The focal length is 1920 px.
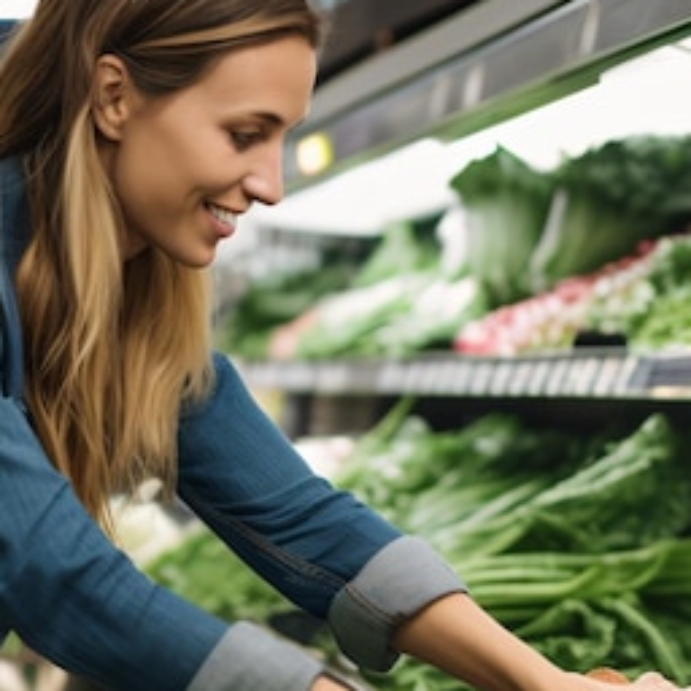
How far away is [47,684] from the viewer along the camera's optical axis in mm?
4387

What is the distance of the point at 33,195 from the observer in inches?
87.9

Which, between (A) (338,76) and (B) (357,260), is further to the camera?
(B) (357,260)

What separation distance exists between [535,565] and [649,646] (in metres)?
0.34

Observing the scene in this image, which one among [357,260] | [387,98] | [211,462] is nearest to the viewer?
[211,462]

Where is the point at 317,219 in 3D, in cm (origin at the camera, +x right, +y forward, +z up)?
(-9, 630, 40)

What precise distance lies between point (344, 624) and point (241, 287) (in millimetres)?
4597

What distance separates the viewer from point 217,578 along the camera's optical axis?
4.49 meters

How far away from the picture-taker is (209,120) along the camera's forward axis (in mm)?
2191

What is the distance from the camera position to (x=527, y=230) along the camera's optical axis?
4.68 meters

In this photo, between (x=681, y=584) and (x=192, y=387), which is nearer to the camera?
(x=192, y=387)

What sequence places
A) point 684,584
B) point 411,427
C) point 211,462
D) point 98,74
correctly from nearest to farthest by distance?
point 98,74 < point 211,462 < point 684,584 < point 411,427

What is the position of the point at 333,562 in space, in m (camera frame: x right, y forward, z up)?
(-0.02, 2.56, -0.29)

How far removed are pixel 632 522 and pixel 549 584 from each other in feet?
0.97

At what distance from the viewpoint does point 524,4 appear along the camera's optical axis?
133 inches

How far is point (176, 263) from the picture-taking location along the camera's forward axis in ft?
7.87

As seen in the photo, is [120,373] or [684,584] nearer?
[120,373]

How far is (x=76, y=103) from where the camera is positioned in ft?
7.25

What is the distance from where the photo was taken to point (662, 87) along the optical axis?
348 cm

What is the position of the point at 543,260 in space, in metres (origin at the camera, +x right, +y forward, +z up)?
(0.46, 4.60, 0.20)

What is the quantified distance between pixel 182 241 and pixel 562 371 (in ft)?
4.73

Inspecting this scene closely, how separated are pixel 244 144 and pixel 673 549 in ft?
4.54

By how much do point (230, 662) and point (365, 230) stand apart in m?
4.65
